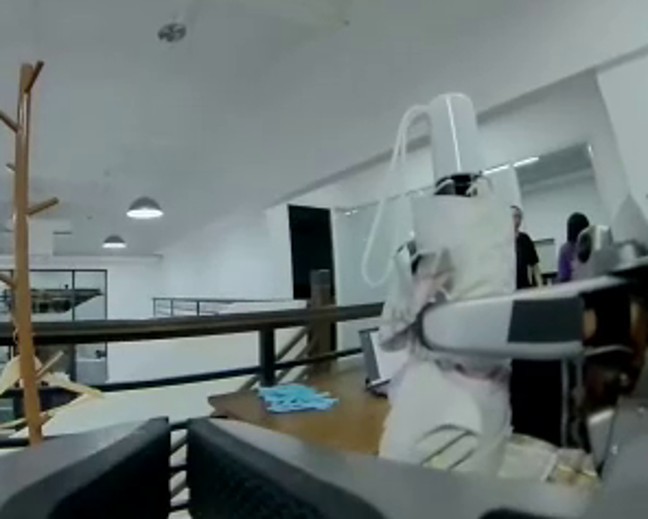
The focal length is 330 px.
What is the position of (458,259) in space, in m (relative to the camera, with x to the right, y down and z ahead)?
(0.070, 0.000, 0.183)

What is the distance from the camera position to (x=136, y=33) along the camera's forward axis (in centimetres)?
244.8

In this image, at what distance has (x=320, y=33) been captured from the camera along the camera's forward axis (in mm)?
3335

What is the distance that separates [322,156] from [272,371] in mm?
2806

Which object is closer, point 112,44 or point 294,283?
point 112,44

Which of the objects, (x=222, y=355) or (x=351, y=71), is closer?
(x=222, y=355)

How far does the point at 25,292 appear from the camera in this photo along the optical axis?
0.518m

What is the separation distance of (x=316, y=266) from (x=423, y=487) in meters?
5.069

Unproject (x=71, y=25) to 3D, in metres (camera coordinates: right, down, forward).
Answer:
(-2.048, -2.241, 2.012)

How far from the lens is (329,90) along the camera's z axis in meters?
3.487

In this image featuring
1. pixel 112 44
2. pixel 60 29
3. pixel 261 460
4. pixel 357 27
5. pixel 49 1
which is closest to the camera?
pixel 261 460

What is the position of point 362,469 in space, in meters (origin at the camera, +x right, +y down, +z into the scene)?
(0.012, 0.049, 0.077)

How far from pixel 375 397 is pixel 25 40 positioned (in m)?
3.872

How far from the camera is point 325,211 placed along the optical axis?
5.454 m

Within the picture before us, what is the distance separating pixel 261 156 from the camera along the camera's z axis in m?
4.211

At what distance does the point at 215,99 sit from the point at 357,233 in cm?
297.3

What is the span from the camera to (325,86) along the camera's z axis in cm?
349.7

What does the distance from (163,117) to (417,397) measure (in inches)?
176.95

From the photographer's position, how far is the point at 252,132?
13.705 feet

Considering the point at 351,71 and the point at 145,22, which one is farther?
the point at 351,71

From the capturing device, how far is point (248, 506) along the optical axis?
7.6cm

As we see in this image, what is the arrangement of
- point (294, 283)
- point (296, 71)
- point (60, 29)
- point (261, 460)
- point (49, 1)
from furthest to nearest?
point (294, 283) > point (296, 71) > point (60, 29) > point (49, 1) > point (261, 460)

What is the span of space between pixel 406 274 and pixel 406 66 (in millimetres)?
3365
